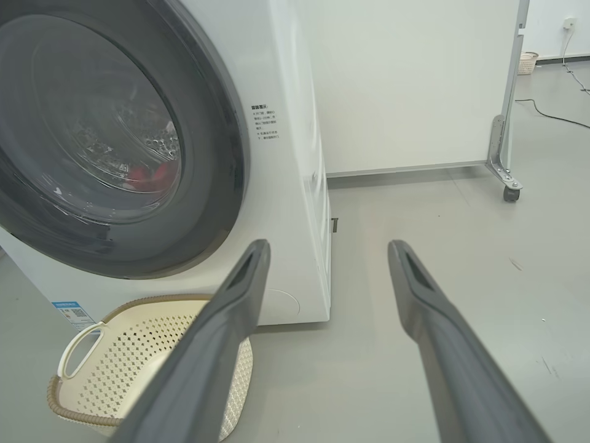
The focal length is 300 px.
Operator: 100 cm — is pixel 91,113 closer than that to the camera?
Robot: yes
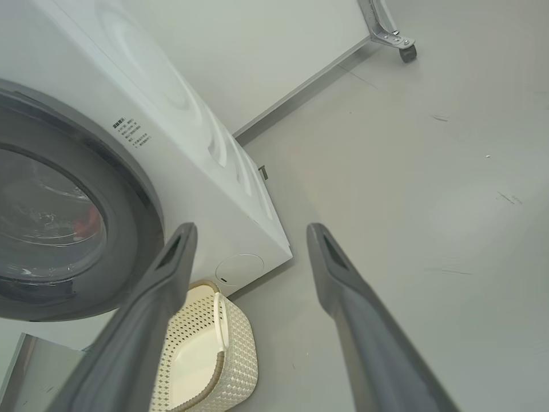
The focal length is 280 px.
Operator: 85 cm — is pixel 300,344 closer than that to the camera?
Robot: yes
